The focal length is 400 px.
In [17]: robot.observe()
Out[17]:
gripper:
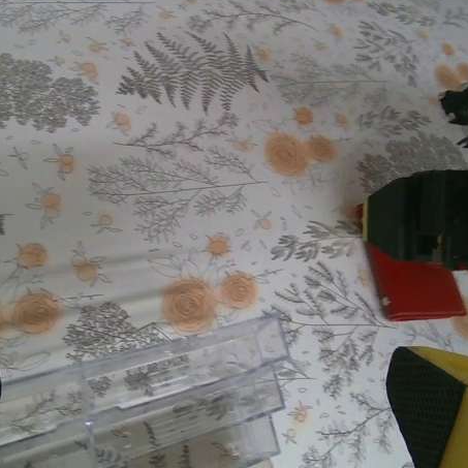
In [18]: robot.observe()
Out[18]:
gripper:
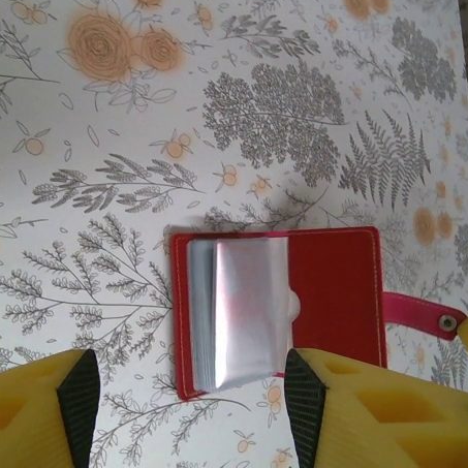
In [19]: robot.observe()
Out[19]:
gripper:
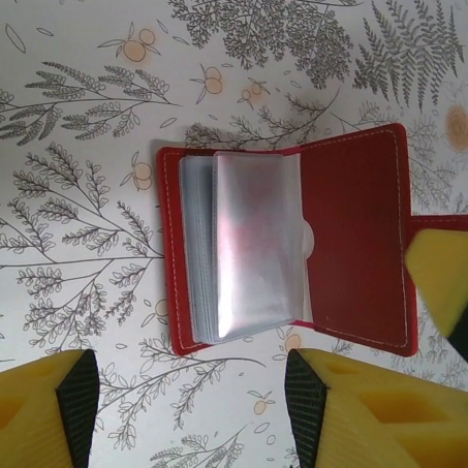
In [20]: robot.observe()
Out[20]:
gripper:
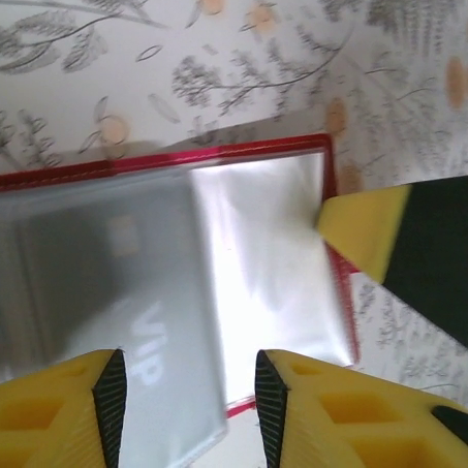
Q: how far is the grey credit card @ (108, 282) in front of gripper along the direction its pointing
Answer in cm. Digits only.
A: 2.6
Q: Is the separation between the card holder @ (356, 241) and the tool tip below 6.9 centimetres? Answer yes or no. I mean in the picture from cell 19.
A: No.
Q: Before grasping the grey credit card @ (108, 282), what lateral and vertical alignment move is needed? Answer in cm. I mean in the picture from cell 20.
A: left 2.3 and up 0.6
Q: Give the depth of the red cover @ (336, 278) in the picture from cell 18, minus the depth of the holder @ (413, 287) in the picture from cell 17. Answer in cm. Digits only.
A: -6.2
